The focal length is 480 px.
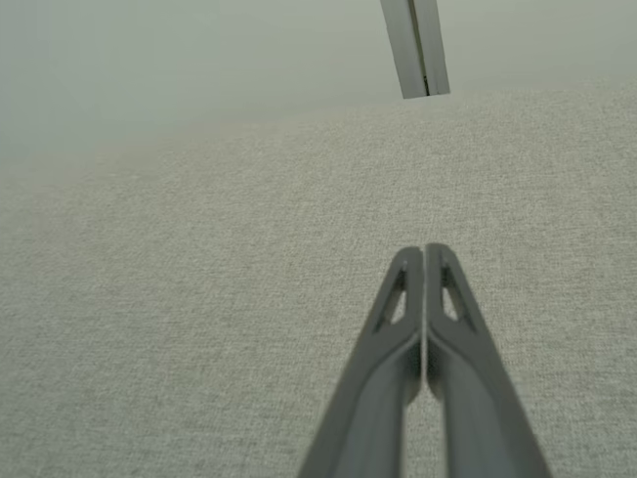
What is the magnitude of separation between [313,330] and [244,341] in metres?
0.03

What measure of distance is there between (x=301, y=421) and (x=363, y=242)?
102mm

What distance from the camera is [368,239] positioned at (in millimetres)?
269

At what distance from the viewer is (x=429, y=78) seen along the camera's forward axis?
2.334 ft

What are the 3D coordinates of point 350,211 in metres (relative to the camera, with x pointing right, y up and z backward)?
(0.020, 0.017, -0.296)

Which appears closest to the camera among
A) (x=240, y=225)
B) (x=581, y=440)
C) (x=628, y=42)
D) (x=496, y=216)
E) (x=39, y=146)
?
(x=581, y=440)

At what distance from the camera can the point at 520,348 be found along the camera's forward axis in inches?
7.44

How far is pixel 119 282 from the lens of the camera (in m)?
0.32

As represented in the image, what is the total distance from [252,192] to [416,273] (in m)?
0.27

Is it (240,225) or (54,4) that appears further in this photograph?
(54,4)

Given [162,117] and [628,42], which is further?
[162,117]

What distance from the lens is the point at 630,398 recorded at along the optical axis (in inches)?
6.29

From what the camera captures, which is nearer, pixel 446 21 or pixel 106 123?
pixel 446 21

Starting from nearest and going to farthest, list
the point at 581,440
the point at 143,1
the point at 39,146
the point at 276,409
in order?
the point at 581,440, the point at 276,409, the point at 143,1, the point at 39,146

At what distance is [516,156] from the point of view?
11.36 inches

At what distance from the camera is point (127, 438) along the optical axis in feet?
0.74

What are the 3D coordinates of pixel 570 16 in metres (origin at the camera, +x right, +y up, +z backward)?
(0.335, 0.300, -0.586)

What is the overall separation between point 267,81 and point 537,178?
61.4 cm

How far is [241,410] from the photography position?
0.21 m

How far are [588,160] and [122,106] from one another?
0.86 metres

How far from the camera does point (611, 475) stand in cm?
14.7

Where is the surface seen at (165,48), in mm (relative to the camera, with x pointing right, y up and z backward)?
(-243, 309, -820)

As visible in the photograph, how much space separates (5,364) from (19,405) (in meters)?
0.04
